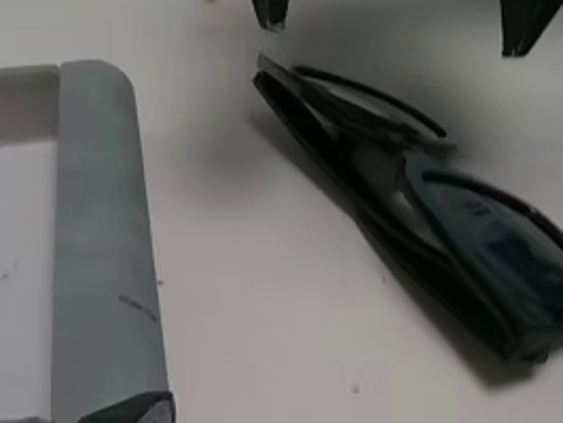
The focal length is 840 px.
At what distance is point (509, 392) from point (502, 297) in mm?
21

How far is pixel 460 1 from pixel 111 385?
27.2 centimetres

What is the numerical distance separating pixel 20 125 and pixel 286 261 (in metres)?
0.106

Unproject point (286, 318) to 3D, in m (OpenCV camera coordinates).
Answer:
(0.001, 0.027, 0.204)

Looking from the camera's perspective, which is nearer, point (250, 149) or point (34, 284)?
point (34, 284)

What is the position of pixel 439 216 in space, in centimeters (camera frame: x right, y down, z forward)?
(3.9, 0.2, 20.4)

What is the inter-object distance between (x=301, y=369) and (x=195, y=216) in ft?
0.226

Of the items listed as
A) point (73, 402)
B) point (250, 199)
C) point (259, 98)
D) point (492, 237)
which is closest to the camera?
point (73, 402)

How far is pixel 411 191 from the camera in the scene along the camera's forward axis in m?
0.212

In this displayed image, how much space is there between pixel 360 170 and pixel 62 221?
8.7 cm

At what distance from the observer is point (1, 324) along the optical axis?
0.206 meters

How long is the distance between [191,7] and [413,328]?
0.717 feet

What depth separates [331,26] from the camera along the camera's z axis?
35.2 cm

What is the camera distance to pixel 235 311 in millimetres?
206

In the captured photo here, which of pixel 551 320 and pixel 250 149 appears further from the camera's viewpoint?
pixel 250 149

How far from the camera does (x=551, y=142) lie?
270 millimetres

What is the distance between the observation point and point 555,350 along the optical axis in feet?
0.623

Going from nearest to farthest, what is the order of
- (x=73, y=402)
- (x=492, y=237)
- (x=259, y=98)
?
(x=73, y=402) < (x=492, y=237) < (x=259, y=98)

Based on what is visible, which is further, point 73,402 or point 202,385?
point 202,385

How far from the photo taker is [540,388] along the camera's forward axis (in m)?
0.181

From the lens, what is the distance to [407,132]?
0.847 feet

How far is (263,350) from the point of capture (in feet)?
0.637

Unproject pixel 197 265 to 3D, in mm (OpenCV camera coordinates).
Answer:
(-22, 15, 222)
